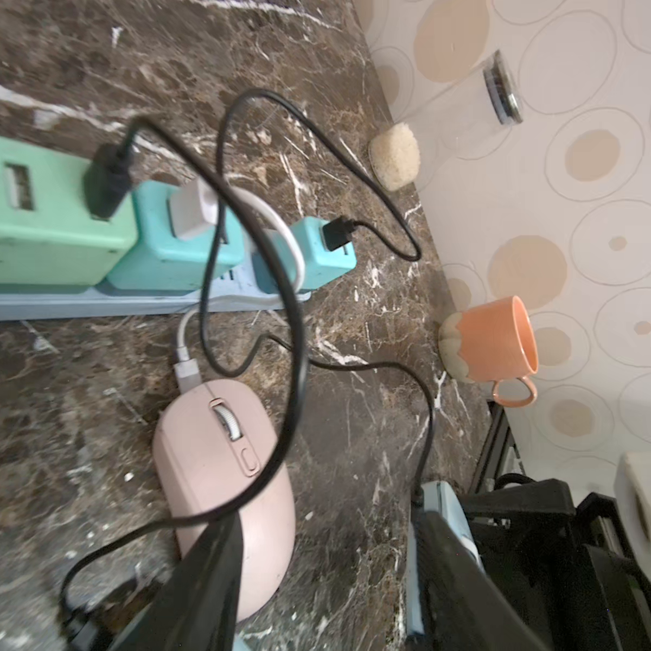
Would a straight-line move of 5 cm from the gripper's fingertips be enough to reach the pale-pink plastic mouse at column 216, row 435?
No.
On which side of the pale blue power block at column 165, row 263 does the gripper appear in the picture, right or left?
Right.
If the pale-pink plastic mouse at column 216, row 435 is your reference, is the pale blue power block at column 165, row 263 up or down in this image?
Up.
